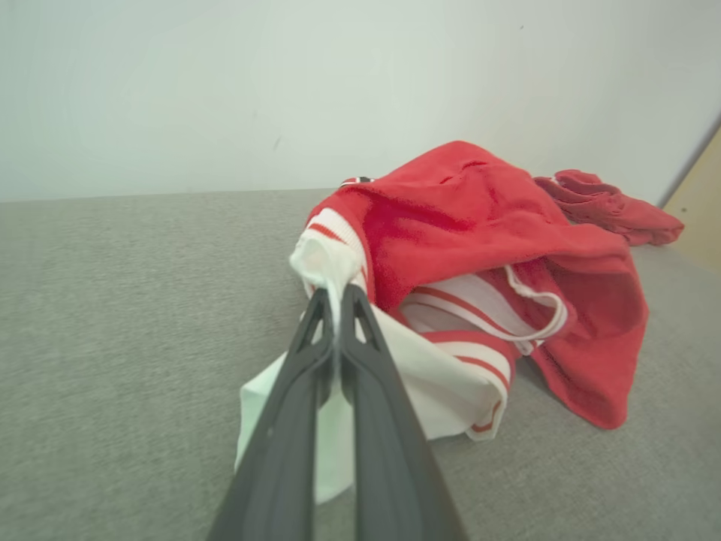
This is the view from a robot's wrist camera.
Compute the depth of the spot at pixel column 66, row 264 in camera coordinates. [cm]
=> I'd say 20.6 cm.
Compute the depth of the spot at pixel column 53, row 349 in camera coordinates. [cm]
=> I'd say 15.7 cm.
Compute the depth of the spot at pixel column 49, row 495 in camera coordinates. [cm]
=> I'd say 11.3 cm.
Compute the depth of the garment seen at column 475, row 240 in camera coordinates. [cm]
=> I'd say 16.2 cm.
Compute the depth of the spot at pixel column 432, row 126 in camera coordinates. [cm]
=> I'd say 62.6 cm.
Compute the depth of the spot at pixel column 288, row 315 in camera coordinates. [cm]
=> I'd say 21.1 cm.
